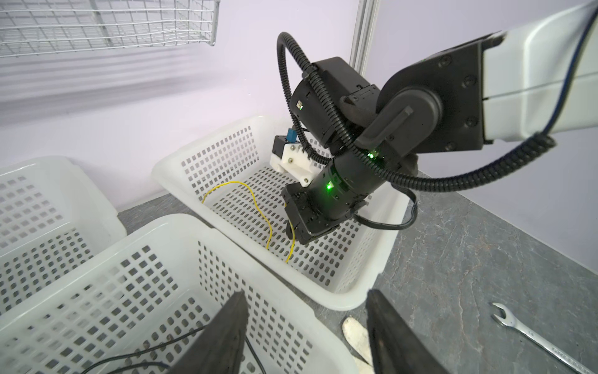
The arm brings its fingertips to the wrench by translating the gripper 28.4 centimetres right, 19.7 centimetres down and 11.2 centimetres forward.
Taken left-right from the claw, the basket seen at column 333, row 268 is located 5.0 centimetres right.
The forward offset of the basket seen at column 333, row 268 from the gripper's fingertips along the gripper's pointing direction is 17.4 centimetres.
